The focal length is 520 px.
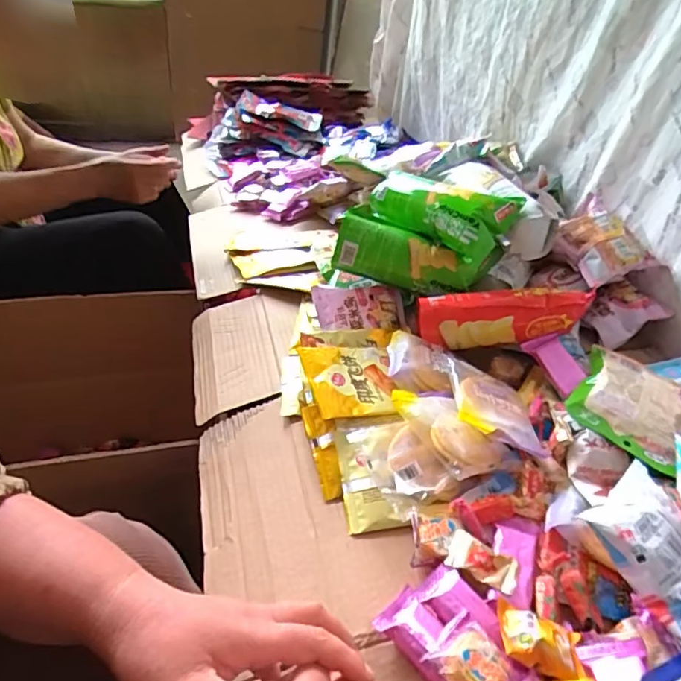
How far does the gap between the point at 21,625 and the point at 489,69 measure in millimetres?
1097

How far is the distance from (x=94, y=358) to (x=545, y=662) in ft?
2.773

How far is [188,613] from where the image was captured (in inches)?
12.48

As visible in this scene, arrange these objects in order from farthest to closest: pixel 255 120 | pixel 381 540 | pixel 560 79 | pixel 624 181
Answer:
pixel 255 120 > pixel 560 79 > pixel 624 181 > pixel 381 540

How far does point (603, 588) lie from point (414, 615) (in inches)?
6.60

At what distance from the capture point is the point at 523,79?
3.059 ft

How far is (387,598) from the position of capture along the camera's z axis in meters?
0.426

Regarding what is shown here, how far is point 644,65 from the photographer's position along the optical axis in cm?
71.1

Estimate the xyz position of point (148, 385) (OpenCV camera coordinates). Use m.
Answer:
(-0.372, 0.087, 1.008)

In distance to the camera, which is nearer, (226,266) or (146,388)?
(226,266)

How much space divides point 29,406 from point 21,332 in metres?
0.173

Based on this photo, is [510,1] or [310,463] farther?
[510,1]

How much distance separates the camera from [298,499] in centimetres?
51.5

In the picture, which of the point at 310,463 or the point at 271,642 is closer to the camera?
the point at 271,642

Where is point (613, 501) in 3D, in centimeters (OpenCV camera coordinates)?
(22.4, 13.2, 43.1)

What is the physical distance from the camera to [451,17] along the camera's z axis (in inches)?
42.63

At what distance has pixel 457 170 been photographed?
77.5 cm

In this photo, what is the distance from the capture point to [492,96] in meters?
1.032

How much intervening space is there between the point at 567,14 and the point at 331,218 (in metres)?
0.498

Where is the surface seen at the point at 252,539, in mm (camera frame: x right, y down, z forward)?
(-84, 189, 497)

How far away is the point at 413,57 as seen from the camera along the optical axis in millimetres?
1289

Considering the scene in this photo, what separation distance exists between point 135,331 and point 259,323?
30.2cm

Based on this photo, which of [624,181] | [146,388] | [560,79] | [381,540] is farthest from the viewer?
[146,388]
